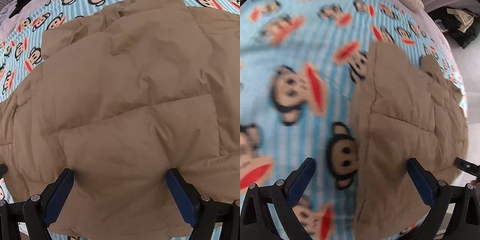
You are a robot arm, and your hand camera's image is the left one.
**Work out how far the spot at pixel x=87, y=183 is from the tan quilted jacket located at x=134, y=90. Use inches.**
4.0 inches.

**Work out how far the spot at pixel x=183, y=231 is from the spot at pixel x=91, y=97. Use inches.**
6.8 inches.

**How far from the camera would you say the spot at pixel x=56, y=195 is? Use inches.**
3.0 inches.

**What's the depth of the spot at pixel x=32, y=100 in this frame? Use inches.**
6.3 inches.

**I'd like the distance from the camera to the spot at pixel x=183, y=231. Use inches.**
3.7 inches.

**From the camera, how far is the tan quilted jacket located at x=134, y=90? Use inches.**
4.6 inches.

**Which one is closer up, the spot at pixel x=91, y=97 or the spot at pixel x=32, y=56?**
The spot at pixel x=91, y=97.

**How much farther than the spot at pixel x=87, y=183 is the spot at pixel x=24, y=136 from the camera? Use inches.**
1.2 inches.

